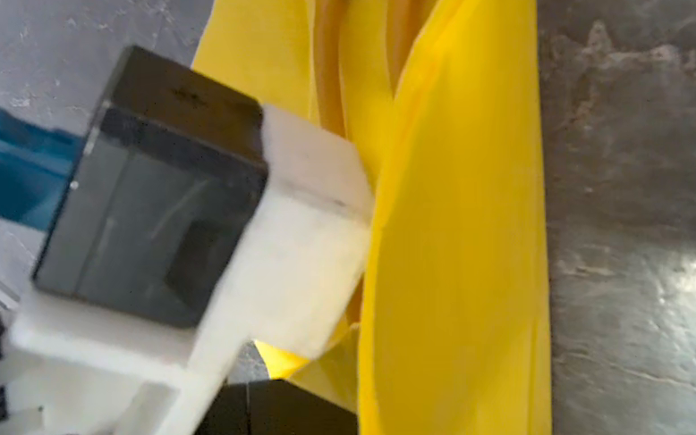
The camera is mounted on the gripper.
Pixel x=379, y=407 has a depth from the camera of 10.1 cm.
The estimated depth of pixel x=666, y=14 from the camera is 10.9 cm.
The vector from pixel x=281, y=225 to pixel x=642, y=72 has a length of 7.8 cm.
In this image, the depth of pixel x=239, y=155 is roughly 8.7 cm.
